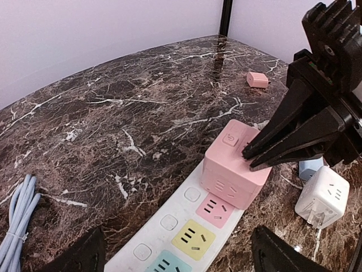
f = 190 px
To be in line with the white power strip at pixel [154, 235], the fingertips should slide 1.0 inches to the left.
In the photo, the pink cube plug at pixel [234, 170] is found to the right of the gripper.
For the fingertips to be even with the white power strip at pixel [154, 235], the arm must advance 2.3 inches.
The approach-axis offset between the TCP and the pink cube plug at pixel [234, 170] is 2.9 inches.
